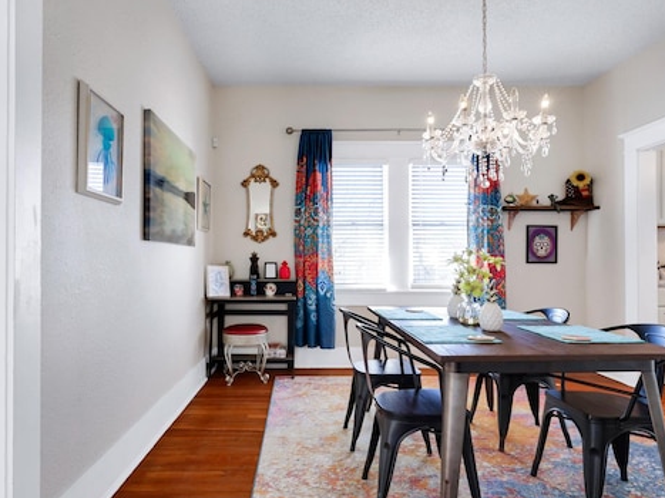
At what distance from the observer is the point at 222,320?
14.8 feet

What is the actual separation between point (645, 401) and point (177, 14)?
382 centimetres

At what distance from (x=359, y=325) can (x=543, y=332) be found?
957 mm

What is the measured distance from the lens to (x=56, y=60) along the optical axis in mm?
1713

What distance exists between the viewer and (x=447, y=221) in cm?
497

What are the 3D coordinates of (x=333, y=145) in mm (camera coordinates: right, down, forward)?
(3, -1113, 4908)

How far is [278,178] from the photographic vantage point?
4.86 metres

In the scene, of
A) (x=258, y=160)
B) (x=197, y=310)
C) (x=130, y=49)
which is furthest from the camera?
(x=258, y=160)

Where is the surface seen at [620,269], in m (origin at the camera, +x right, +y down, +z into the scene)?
(2.79, 0.21, 4.50)

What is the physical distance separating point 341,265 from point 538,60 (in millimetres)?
2742

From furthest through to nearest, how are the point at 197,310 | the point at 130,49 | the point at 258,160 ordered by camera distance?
the point at 258,160
the point at 197,310
the point at 130,49

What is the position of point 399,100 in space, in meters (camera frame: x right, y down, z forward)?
(0.71, -1.61, 4.98)

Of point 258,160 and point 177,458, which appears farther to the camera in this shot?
point 258,160

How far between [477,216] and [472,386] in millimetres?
1731

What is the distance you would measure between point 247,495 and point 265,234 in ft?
9.88

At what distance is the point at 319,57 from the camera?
13.8 ft

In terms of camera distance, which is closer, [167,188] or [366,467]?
[366,467]

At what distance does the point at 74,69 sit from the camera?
1862 mm

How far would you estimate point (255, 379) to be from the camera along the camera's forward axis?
430cm

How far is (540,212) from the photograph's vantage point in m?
5.03

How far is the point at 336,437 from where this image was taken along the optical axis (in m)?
2.87

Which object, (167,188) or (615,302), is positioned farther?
(615,302)

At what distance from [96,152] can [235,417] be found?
6.88 ft
